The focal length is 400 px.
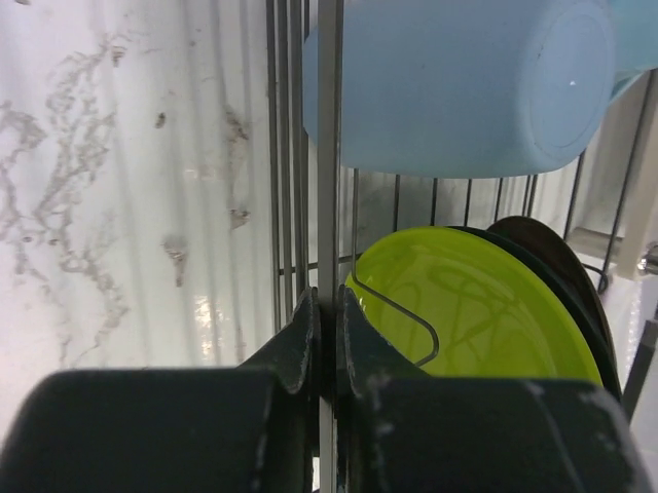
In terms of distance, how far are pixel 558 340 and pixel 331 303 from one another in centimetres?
12.2

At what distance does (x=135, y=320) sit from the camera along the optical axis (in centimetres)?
20.0

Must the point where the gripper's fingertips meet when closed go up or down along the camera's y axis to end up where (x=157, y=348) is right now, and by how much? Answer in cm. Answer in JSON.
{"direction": "down", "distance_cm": 3.4}

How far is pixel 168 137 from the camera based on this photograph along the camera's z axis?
184 millimetres

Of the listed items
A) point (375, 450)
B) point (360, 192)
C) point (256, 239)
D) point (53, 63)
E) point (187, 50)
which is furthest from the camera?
point (360, 192)

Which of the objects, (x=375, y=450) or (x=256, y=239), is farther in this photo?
(x=256, y=239)

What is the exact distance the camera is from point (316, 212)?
23.4 cm

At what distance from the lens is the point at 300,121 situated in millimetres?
214

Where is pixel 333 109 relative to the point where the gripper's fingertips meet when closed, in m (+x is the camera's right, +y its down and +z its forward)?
(0.001, -0.052, -0.052)

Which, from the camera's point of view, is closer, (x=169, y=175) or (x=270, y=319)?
(x=169, y=175)

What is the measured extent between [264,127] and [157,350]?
0.129 metres

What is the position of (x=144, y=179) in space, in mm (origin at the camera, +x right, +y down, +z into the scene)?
(-87, -32, 184)

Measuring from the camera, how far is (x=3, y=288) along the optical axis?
0.168m

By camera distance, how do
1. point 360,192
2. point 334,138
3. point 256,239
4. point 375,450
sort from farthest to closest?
1. point 360,192
2. point 256,239
3. point 334,138
4. point 375,450

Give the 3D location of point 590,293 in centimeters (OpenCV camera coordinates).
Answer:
(12.3, 2.2, 19.2)

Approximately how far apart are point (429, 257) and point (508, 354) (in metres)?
0.061

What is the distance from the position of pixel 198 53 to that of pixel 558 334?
206 mm

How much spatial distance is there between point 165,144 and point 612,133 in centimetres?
39.8

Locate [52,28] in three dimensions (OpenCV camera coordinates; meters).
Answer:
(-0.108, -0.084, 0.153)

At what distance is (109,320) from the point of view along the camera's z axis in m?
0.194

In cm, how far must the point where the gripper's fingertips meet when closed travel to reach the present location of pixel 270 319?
10.2

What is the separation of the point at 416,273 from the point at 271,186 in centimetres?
9.1

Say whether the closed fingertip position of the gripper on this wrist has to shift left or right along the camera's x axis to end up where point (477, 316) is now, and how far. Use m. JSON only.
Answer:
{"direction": "right", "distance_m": 0.074}

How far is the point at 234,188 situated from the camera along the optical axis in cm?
20.7

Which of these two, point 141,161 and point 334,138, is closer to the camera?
point 334,138

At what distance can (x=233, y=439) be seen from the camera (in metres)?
0.031

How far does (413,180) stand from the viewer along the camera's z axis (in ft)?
0.880
